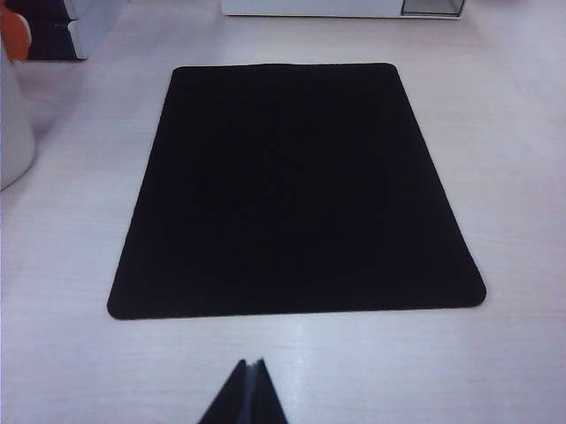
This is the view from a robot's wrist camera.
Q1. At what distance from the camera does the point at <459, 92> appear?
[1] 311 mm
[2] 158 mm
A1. 1

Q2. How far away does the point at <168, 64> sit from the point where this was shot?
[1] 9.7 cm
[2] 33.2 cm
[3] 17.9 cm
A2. 2

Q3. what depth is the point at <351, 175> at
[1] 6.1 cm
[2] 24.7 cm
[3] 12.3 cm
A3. 2

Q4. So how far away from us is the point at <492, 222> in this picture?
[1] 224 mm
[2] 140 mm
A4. 1

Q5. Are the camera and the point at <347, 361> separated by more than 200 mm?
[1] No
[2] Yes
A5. 1

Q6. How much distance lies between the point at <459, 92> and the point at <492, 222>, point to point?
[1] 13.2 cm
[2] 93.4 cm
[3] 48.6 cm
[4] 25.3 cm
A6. 1

